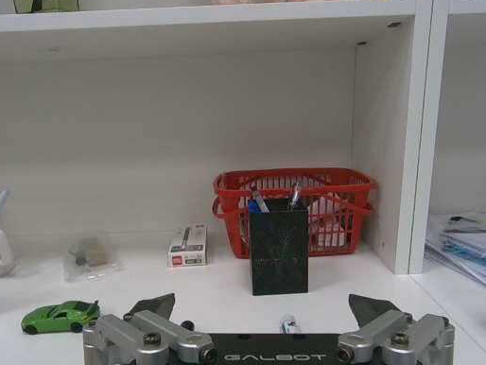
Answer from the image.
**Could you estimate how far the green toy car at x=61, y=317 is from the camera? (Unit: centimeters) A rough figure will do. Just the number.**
40

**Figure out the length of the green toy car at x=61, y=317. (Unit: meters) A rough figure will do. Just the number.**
0.09

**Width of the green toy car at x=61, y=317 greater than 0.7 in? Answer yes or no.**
yes

